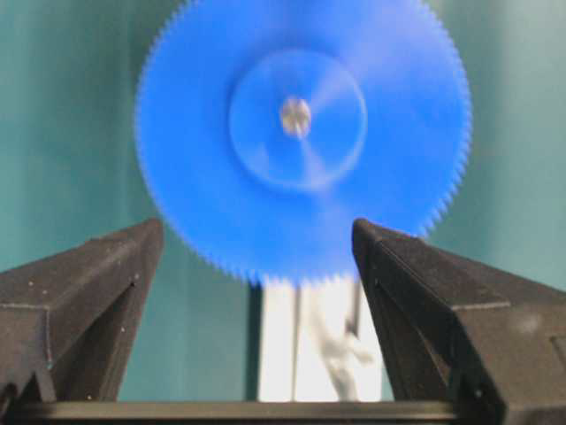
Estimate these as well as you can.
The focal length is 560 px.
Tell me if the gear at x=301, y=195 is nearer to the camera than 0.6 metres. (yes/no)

Yes.

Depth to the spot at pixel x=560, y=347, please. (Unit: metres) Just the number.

0.090

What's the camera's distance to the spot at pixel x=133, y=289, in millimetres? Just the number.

142

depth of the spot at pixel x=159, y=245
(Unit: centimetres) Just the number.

16.3

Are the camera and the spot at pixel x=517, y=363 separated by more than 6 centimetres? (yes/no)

Yes.

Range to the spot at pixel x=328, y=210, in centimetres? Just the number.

25.7

